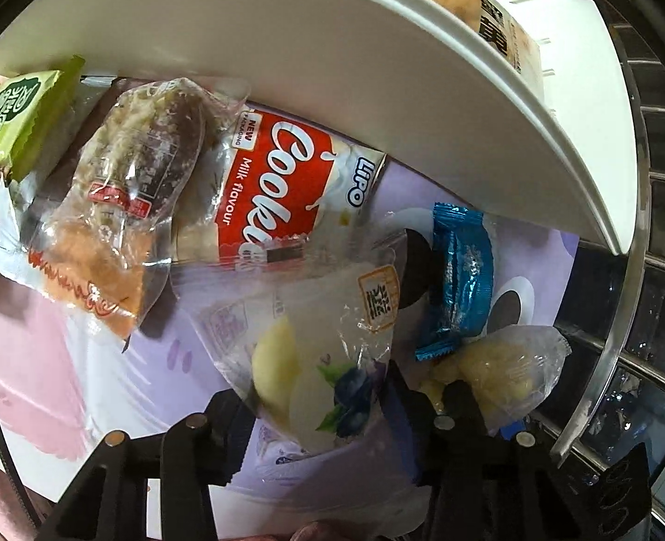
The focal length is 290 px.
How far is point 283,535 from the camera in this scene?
0.511ft

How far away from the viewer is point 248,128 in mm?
88

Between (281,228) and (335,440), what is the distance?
8.1 cm

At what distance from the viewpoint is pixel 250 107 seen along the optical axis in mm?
88

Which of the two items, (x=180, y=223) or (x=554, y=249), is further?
(x=554, y=249)

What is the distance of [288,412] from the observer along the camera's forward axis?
0.271 ft

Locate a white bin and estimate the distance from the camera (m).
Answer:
(481,96), 0.040 m

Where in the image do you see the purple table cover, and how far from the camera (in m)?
(169, 366), 0.107 m

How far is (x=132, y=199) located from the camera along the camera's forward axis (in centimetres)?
7.4

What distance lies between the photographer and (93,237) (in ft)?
0.246

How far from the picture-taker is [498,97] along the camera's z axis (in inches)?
1.48

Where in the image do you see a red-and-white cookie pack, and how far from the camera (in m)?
[290,184], 0.099 m

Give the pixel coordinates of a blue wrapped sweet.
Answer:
(458,277)

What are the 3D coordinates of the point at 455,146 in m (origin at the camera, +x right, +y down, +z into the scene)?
(0.036, -0.036, 0.072)

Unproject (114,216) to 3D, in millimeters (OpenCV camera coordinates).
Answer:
(-72, -20, 74)

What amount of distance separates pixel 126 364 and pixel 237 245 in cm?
7.8

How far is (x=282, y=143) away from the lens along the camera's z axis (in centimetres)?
9.4

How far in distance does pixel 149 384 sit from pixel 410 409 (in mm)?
113

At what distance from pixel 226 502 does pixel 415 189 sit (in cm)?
21.7

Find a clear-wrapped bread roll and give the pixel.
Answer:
[132, 189]

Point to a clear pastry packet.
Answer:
(314, 352)

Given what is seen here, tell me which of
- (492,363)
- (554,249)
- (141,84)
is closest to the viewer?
(141,84)
